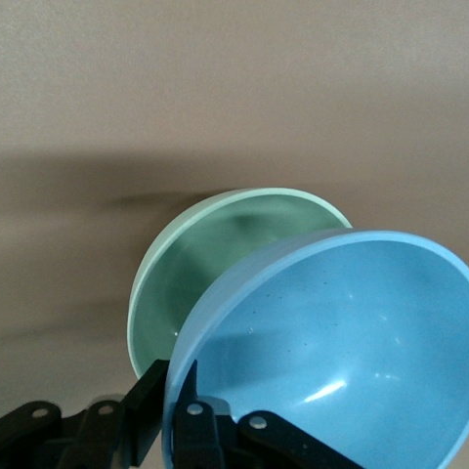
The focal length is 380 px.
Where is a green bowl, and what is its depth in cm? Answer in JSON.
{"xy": [231, 224], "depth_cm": 21.7}
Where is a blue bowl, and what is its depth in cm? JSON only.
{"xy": [357, 334], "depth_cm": 16.3}
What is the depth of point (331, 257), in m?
0.148
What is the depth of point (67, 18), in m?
0.177
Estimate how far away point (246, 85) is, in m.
0.215
